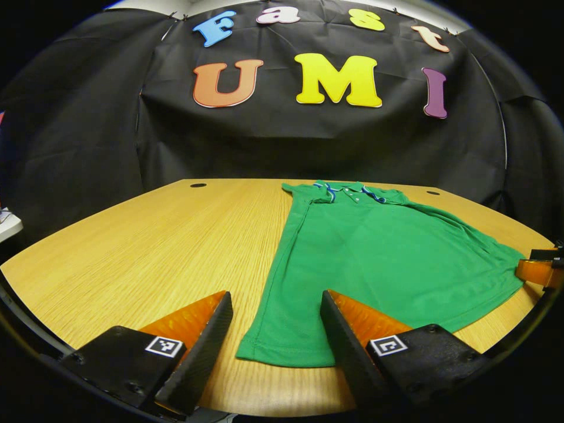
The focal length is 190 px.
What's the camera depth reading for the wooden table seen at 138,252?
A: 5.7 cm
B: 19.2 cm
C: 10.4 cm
B
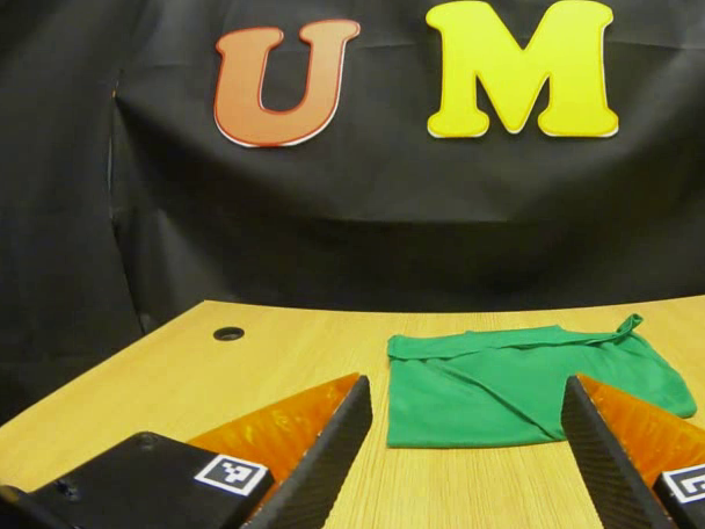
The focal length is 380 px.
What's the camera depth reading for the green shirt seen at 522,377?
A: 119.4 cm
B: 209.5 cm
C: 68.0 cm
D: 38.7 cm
D
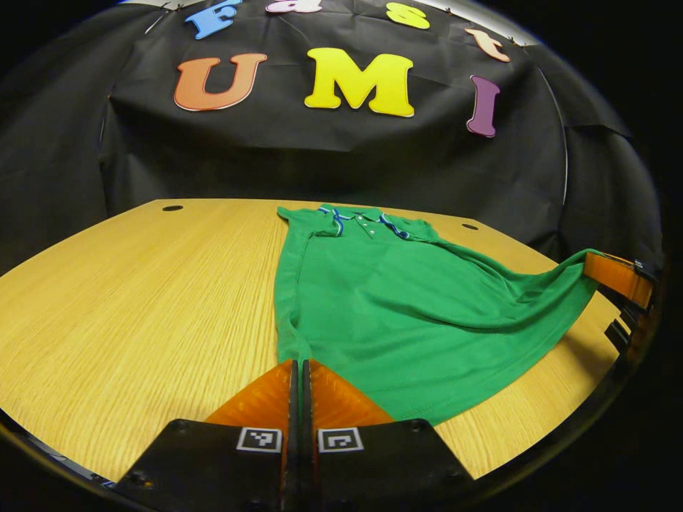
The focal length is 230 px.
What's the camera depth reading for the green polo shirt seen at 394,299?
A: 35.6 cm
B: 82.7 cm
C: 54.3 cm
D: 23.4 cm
D
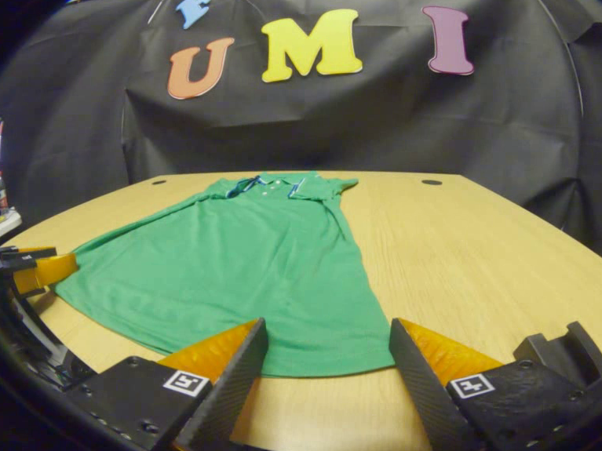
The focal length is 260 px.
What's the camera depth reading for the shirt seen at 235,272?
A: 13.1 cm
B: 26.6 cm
B
